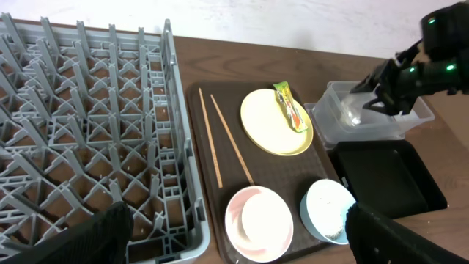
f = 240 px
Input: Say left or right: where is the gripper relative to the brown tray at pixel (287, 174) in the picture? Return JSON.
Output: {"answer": "left"}
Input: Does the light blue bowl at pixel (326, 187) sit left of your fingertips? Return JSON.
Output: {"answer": false}
